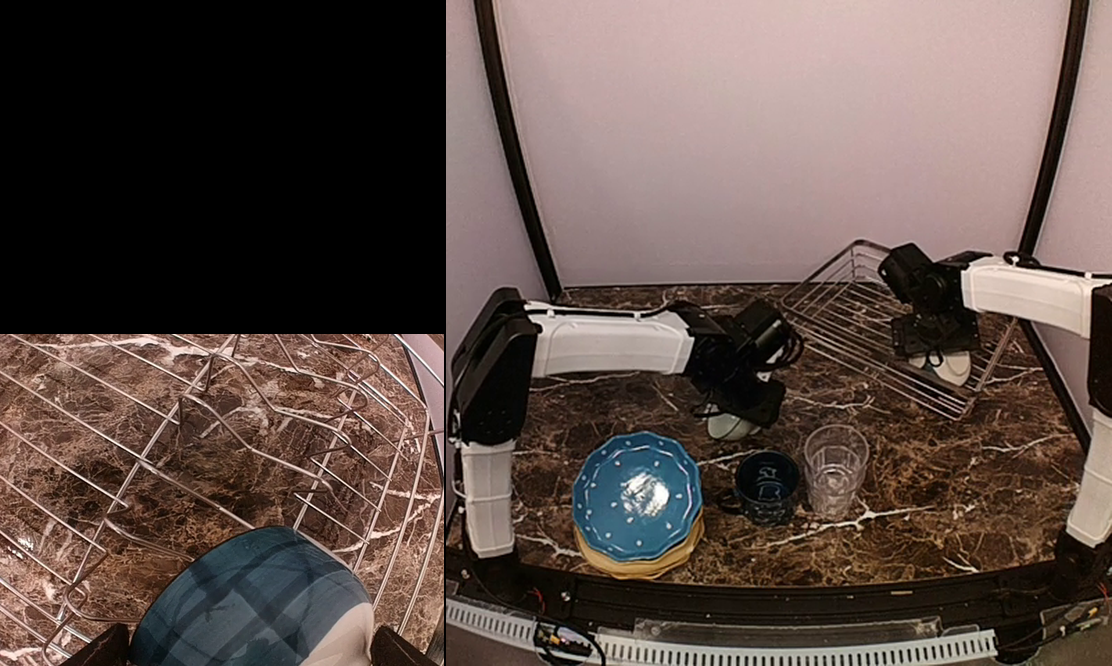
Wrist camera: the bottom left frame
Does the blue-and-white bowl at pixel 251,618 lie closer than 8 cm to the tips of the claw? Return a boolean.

True

